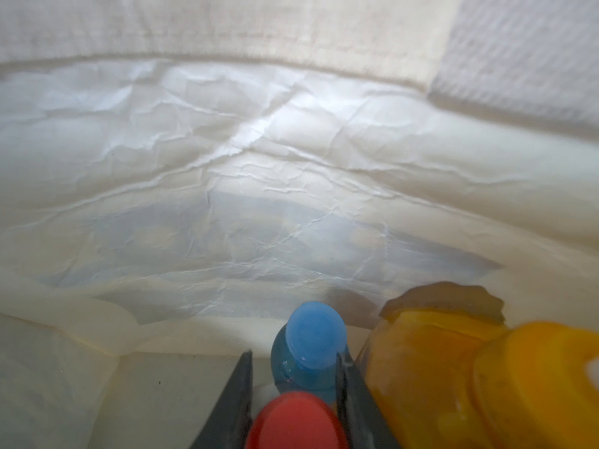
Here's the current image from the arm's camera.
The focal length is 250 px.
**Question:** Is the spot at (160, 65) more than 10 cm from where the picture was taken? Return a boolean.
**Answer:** False

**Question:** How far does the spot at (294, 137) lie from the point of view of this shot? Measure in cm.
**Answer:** 7.7 cm

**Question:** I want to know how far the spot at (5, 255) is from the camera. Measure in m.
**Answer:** 0.122 m

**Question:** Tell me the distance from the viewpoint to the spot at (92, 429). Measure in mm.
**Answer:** 216 mm

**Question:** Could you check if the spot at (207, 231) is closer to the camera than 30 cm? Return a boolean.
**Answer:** True

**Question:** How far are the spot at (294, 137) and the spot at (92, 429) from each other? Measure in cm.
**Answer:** 29.1 cm

